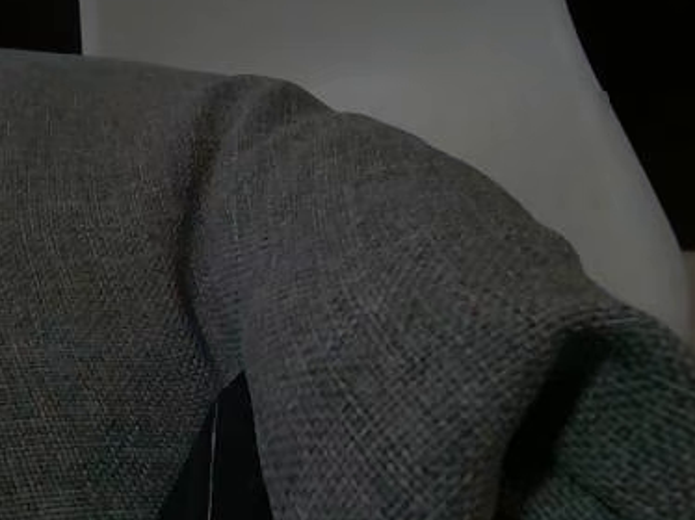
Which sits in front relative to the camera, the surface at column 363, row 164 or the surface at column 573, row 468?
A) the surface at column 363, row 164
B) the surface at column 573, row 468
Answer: B
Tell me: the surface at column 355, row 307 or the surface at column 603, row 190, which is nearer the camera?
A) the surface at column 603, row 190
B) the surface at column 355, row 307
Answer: B
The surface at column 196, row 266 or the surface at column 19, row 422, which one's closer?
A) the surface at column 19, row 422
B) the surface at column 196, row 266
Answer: A
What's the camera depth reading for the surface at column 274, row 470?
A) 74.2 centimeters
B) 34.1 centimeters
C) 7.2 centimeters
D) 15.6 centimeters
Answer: C
